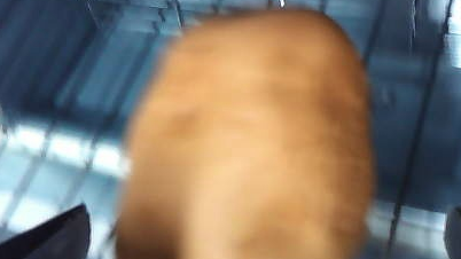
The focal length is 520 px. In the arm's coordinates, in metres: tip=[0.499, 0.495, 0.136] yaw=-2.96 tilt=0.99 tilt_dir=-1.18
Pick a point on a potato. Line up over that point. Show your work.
Potato: pixel (245, 178)
Spot straight below the gripper: (277, 218)
Error right in the image ~ 0.005 m, ignoring height (the point only appears left of the landing spot because of the viewpoint)
Error up in the image ~ -0.007 m, ignoring height (the point only appears above the landing spot because of the viewpoint)
Image right, in the arm's axes = (cos(yaw), sin(yaw)) = (cos(-2.96), sin(-2.96)) = (-0.984, -0.181)
Image up, in the arm's axes = (-sin(yaw), cos(yaw)) = (0.181, -0.984)
Move = error right * image right + error up * image up = 0.005 * (-0.984, -0.181) + (-0.007) * (0.181, -0.984) = (-0.006, 0.006) m
Goal = tip + move = (0.499, 0.495) + (-0.006, 0.006) = (0.493, 0.501) m
Length of the move = sqrt((-0.006)**2 + 0.006**2) = 0.008 m
Lined up already (within 0.02 m)? 0.008 < 0.02, so yes
